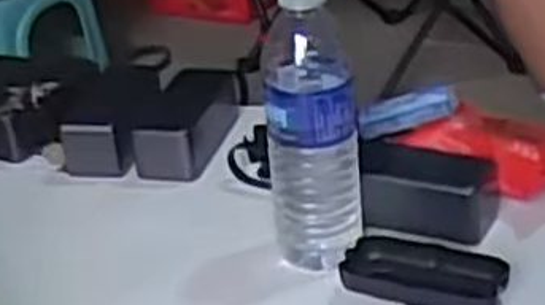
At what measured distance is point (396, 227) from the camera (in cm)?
81.2

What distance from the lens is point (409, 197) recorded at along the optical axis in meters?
0.81

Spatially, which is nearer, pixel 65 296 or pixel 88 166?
pixel 65 296

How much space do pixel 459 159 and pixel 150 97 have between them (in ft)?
1.11

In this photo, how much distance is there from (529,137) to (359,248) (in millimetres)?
170

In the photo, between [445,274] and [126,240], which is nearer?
[445,274]

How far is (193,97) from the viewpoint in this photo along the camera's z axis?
1044mm

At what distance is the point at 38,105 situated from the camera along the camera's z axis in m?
0.97

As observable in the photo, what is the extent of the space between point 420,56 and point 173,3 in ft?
2.10

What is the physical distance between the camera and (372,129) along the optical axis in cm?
86.4

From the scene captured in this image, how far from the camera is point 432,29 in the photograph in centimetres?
228.2

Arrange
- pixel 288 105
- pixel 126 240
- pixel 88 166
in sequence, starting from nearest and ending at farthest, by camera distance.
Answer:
pixel 288 105 < pixel 126 240 < pixel 88 166

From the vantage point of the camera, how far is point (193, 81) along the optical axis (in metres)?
1.03

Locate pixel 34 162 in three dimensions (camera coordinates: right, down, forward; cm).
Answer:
(-20.7, 0.9, 96.7)

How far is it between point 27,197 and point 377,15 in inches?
64.23

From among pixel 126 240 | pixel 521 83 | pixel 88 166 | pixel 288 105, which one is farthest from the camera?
pixel 521 83

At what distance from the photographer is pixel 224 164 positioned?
92.3 centimetres

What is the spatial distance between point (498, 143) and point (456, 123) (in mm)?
38

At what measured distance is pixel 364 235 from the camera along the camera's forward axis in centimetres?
79.7

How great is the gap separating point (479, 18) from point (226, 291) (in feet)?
5.54

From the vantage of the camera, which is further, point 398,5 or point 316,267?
point 398,5

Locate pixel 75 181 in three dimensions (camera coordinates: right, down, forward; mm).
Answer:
(-166, 24, 939)

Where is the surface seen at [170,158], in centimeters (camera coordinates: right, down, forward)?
(-8.5, 0.4, 92.9)
